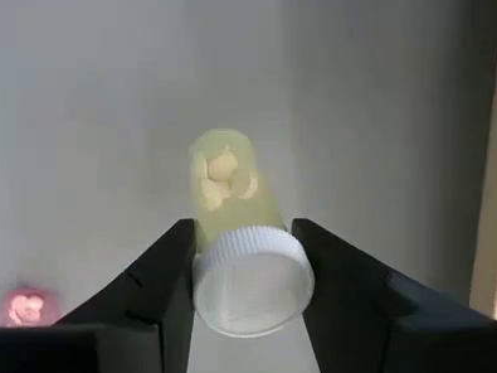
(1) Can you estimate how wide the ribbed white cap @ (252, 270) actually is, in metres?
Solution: The ribbed white cap @ (252, 270) is roughly 0.026 m across.
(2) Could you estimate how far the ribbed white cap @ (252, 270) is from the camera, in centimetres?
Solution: From the lens, the ribbed white cap @ (252, 270) is about 8.5 cm away.
